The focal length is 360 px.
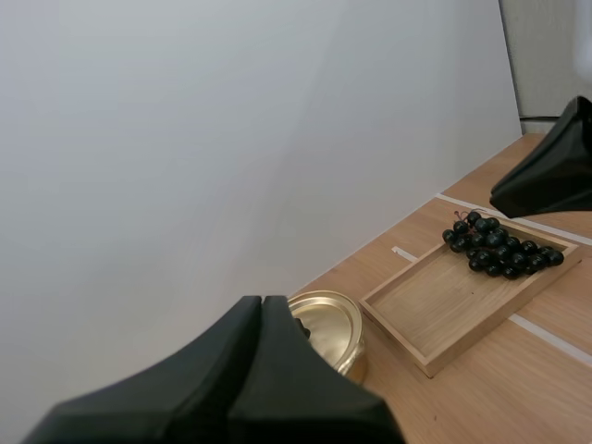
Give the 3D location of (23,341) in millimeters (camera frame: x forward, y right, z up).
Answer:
(527, -413, -179)

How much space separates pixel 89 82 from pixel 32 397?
19.19 inches

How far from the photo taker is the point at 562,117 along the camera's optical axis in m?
0.200

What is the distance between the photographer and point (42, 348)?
54.1cm

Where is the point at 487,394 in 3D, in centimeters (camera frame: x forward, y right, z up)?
(38.5, 19.9, -18.8)

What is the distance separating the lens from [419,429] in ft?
1.261

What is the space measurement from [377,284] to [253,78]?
385 mm

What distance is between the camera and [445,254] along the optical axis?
578 mm

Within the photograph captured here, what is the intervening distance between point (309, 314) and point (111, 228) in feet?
1.038

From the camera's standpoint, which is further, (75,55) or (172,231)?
(172,231)

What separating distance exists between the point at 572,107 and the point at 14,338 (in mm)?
696

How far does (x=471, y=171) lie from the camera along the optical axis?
30.30 inches

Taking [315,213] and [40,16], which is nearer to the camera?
[40,16]

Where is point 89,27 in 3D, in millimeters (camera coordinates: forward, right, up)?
(446, -267, 243)

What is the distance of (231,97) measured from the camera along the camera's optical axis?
53.8 cm

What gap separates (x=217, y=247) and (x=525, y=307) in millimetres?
454

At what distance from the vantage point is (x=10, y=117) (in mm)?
442

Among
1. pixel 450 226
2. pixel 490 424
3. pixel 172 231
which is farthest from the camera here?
pixel 450 226

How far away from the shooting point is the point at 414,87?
65.5cm

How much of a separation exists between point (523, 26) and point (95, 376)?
991 millimetres

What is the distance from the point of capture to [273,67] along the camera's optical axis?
54.9cm

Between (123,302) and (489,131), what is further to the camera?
(489,131)

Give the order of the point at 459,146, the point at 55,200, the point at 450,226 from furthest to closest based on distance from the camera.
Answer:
the point at 459,146 > the point at 450,226 > the point at 55,200
